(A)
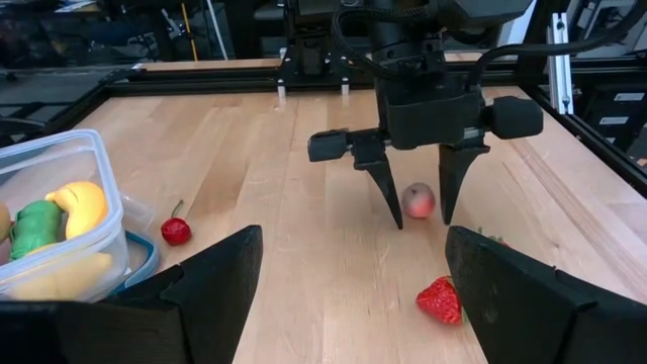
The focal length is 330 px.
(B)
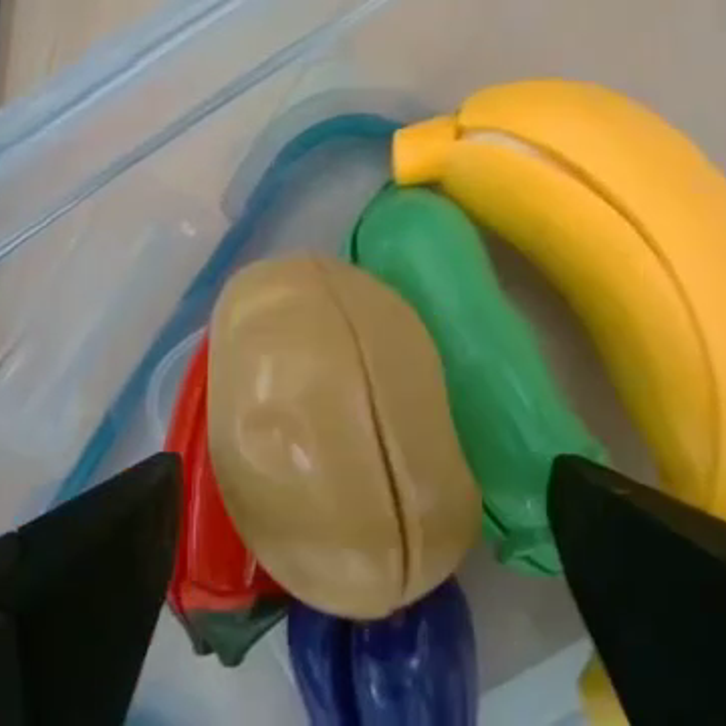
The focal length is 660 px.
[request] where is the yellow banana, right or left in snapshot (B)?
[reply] right
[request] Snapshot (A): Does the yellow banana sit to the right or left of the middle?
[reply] left
